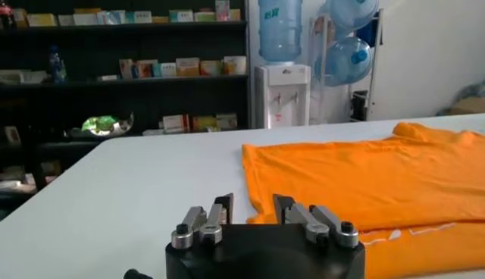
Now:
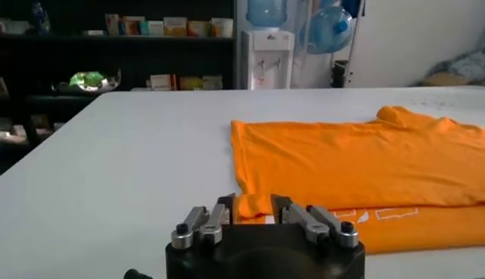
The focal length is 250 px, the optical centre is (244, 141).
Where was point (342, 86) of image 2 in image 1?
[364, 117]
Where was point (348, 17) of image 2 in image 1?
[366, 47]
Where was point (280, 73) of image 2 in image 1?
[298, 107]
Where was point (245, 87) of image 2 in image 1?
[262, 125]
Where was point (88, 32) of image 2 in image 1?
[102, 78]
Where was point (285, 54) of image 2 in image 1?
[302, 88]
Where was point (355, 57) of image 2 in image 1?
[376, 86]
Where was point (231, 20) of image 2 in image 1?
[244, 57]
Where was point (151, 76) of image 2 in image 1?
[164, 118]
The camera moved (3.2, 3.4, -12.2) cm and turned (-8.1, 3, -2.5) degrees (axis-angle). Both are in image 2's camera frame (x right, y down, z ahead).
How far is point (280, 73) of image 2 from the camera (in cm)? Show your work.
In image 1: (298, 107)
Lens distortion: small
Without the rotation = (298, 107) rotated by (8.1, -3, 2.5) degrees = (288, 73)
Shift in x = 288 - 280 = 8 px, too small to triangulate
Depth by eye ≈ 167.9 cm
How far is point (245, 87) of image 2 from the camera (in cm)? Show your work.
In image 1: (262, 125)
Lens distortion: small
Without the rotation = (262, 125) rotated by (8.1, -3, 2.5) degrees = (251, 90)
Shift in x = 251 - 245 = 6 px, too small to triangulate
Depth by eye ≈ 172.1 cm
